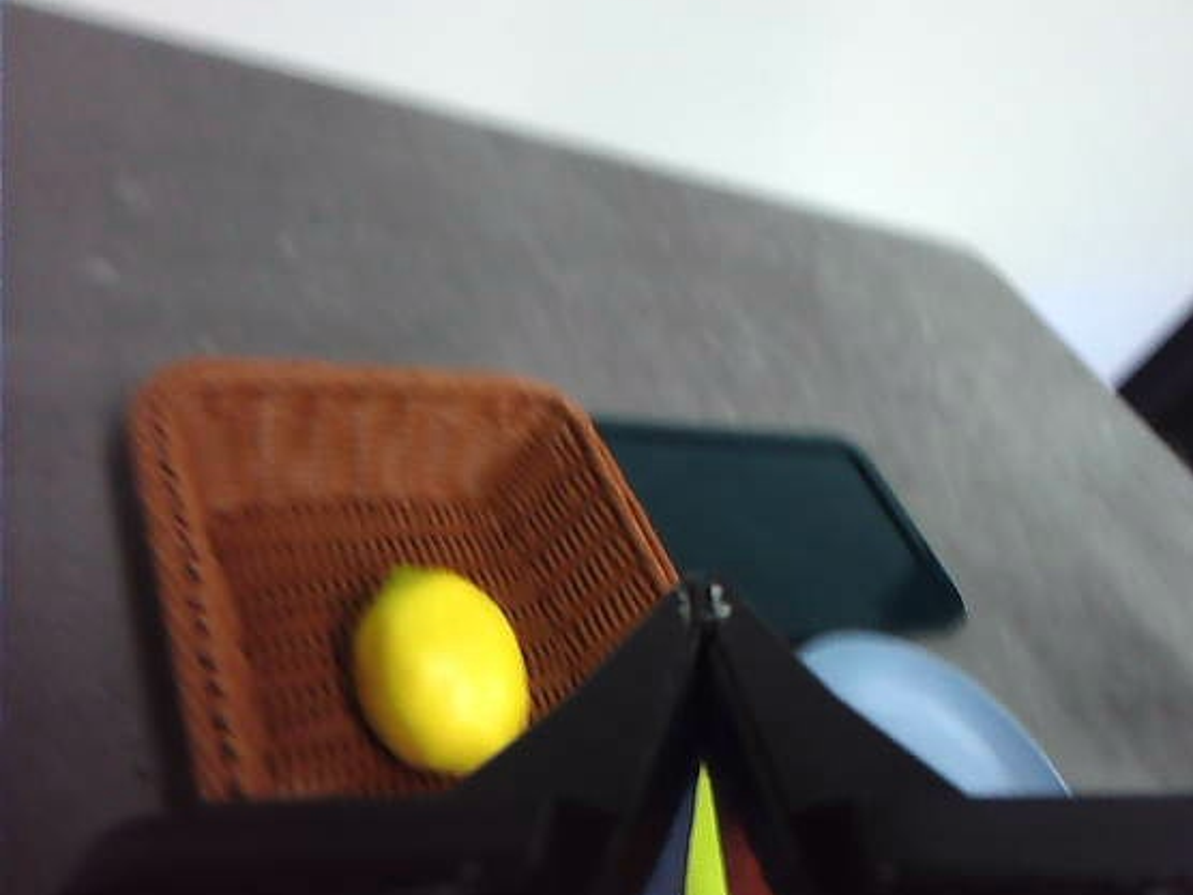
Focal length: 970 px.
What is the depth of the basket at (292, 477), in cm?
36.8
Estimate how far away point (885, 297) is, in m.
0.960
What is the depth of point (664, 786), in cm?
9.5
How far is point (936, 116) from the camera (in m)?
1.007
